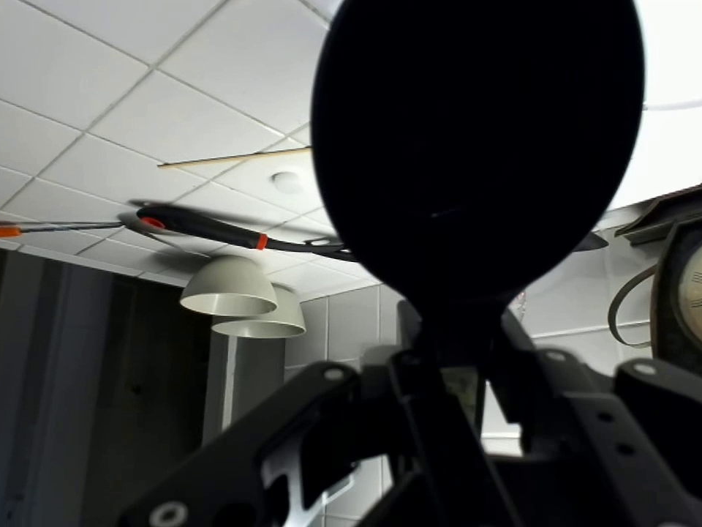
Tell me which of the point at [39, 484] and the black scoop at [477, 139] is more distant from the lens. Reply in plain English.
That would be the point at [39, 484].
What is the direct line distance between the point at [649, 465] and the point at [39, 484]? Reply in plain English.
Around 177.8 cm, point to point.
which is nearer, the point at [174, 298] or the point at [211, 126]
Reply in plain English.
I'd say the point at [211, 126].
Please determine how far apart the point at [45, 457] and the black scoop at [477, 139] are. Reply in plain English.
Approximately 173.8 cm.
